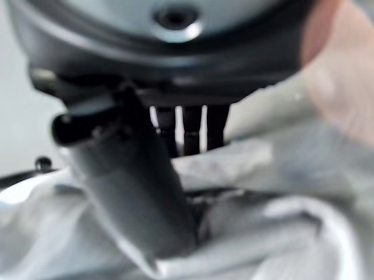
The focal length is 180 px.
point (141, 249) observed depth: 9.8 cm.
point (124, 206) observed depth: 6.3 cm.
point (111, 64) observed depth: 4.3 cm.
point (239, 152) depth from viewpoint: 13.9 cm.
